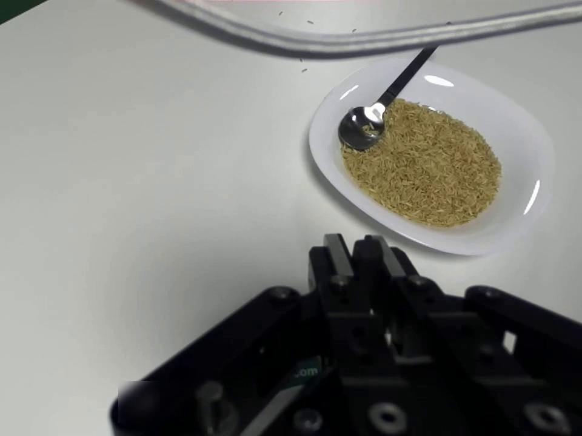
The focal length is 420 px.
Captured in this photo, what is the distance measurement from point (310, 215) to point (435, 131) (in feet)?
0.533

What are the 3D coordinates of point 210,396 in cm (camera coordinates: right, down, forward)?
(-1.7, 3.7, 8.4)

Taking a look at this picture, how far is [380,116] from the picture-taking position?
16.43 inches

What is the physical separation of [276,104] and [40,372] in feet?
1.032

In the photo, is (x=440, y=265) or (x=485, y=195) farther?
(x=485, y=195)

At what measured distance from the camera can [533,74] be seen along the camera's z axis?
0.503m

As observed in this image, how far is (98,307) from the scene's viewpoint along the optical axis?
12.00 inches

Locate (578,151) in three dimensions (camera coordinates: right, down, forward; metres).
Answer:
(0.300, -0.070, 0.445)

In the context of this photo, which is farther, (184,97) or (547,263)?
(184,97)

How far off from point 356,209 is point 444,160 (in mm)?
102

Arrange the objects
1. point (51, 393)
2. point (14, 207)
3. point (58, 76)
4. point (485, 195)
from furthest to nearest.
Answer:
point (58, 76), point (485, 195), point (14, 207), point (51, 393)

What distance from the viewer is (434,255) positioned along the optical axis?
36.1 centimetres

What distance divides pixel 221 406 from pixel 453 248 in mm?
281

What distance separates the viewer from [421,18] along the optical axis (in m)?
0.538

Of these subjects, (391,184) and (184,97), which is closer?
(391,184)

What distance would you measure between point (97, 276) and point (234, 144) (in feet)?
0.565

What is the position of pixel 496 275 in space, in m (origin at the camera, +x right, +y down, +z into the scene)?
(0.173, 0.048, 0.358)

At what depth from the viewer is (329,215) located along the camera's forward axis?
0.370 meters

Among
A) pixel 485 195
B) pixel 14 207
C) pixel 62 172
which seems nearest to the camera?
pixel 14 207

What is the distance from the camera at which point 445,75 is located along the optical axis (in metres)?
0.439

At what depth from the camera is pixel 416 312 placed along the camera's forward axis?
0.113 m

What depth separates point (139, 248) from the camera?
33.2 centimetres

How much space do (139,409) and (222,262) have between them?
0.257 m
